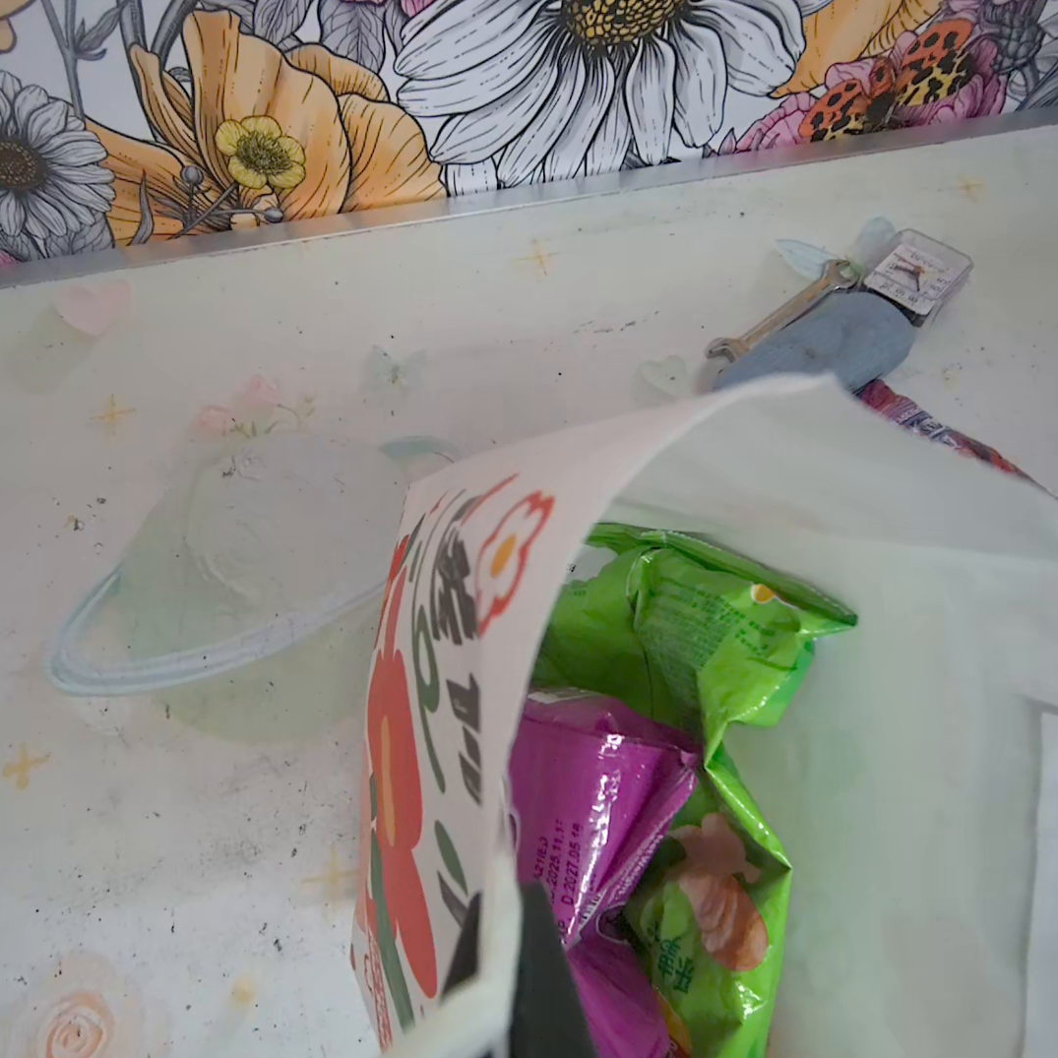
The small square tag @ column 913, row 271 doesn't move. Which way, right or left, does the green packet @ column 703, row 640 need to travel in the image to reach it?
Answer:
Right.
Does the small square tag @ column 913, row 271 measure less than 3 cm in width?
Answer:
Nope.
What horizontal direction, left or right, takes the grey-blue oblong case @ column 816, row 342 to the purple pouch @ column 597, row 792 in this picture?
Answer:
Left.
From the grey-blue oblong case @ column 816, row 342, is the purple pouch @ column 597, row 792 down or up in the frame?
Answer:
Down.
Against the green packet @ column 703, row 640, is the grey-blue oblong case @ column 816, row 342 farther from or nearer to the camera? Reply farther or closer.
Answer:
Farther.
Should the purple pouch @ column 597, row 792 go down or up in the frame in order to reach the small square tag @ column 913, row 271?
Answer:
Up.
